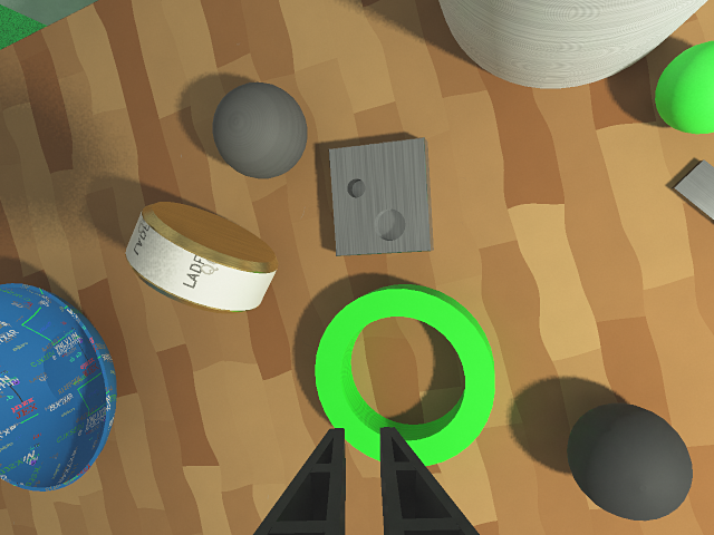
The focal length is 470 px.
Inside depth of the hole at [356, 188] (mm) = 11
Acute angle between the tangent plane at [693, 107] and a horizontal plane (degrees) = 48
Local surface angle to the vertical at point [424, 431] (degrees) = 0
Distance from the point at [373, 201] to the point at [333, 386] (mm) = 117
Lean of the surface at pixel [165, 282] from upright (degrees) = 79
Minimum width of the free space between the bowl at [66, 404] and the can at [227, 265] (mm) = 68
